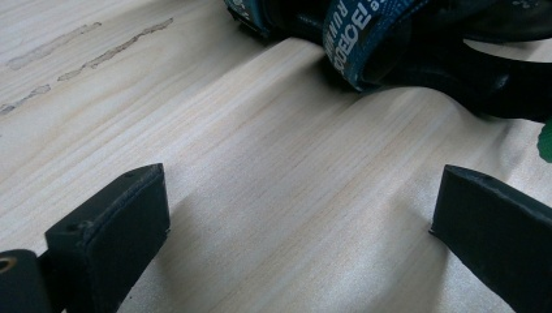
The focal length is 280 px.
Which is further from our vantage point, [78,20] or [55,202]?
[78,20]

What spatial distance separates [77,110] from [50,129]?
14mm

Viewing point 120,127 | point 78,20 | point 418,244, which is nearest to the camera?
point 418,244

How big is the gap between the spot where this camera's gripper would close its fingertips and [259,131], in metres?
0.027

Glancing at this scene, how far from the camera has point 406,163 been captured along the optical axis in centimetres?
11.7

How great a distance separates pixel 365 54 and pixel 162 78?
9.4cm

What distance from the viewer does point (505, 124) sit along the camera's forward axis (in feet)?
0.410

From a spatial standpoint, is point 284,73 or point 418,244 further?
point 284,73

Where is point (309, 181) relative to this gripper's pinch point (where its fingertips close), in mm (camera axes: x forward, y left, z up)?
(0, -4, -3)

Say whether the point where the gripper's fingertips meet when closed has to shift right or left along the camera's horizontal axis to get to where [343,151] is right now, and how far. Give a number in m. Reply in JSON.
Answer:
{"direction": "right", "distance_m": 0.019}

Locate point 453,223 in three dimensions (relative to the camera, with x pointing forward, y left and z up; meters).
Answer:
(0.081, -0.052, -0.019)

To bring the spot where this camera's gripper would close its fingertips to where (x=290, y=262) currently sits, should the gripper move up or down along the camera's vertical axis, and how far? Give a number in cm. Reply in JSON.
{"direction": "down", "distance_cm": 3.0}

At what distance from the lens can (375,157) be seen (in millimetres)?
118

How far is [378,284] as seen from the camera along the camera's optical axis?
97 millimetres

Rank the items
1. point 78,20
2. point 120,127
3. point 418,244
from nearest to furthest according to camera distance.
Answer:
point 418,244
point 120,127
point 78,20

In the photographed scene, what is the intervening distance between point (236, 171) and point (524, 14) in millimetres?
150

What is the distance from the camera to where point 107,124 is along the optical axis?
0.125 m

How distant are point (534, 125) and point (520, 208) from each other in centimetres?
8.9

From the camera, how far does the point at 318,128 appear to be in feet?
0.408

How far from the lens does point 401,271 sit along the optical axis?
0.099m

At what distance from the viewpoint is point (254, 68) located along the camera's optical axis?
0.140 metres

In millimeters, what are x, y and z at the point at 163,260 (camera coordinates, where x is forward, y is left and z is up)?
(100, 40, -37)

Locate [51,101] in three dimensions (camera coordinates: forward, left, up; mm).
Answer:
(131, 105, 26)

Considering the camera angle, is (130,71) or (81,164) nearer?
(81,164)

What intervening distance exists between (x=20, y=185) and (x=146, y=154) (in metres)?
0.050

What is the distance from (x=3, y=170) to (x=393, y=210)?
0.520 feet

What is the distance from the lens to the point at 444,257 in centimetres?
10.1
